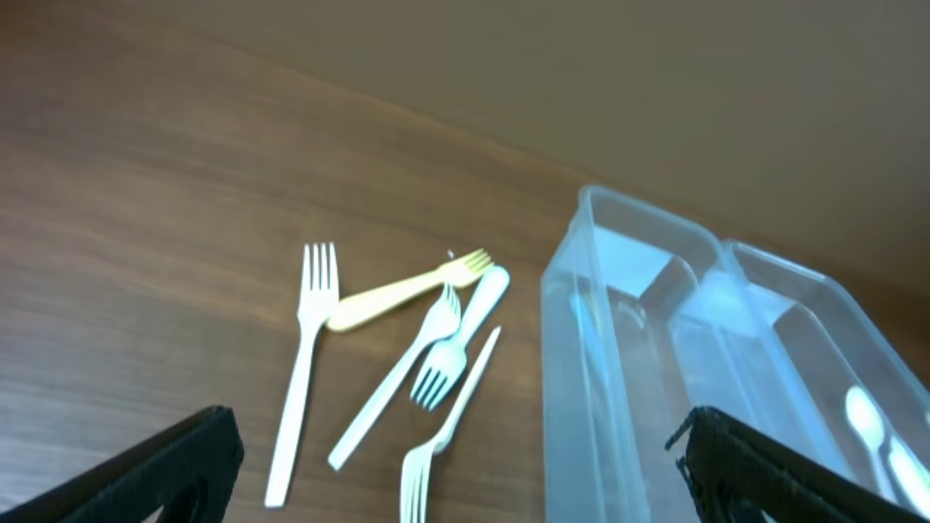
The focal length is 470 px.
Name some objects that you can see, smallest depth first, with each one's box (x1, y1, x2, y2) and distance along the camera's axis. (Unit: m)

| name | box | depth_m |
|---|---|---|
| white plastic fork | [400, 327, 501, 523] | 0.268 |
| white plastic fork | [411, 266, 510, 411] | 0.320 |
| yellow plastic fork | [327, 248, 493, 331] | 0.323 |
| white plastic fork | [264, 243, 339, 508] | 0.324 |
| white plastic fork | [328, 283, 461, 471] | 0.347 |
| white plastic spoon | [846, 385, 898, 504] | 0.388 |
| clear plastic bin | [725, 241, 930, 517] | 0.421 |
| clear plastic bin | [542, 187, 852, 523] | 0.449 |

